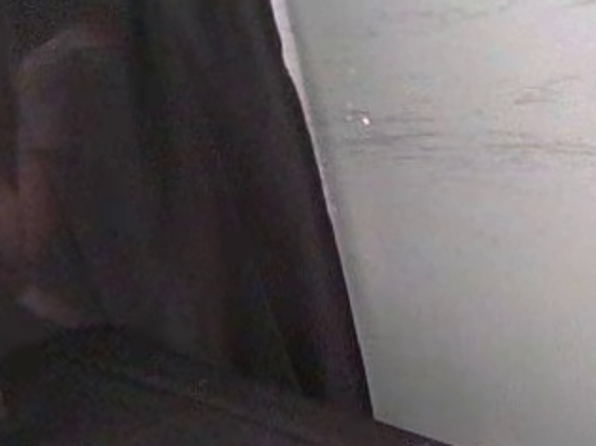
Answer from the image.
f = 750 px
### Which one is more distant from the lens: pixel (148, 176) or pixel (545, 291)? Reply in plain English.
Comparing pixel (545, 291) and pixel (148, 176), the more distant object is pixel (148, 176).

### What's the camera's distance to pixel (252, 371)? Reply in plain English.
Pixel (252, 371) sits 103.2 centimeters from the camera.

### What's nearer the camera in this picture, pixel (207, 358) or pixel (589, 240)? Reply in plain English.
Of pixel (207, 358) and pixel (589, 240), nearest the camera position is pixel (589, 240).

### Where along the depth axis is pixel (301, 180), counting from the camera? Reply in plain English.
Seen from the camera, pixel (301, 180) lies at a depth of 95.7 centimeters.

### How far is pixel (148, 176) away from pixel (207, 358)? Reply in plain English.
Pixel (148, 176) and pixel (207, 358) are 25.6 centimeters apart.

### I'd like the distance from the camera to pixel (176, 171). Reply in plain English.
Along the camera's viewing axis, pixel (176, 171) is 95.3 centimeters out.

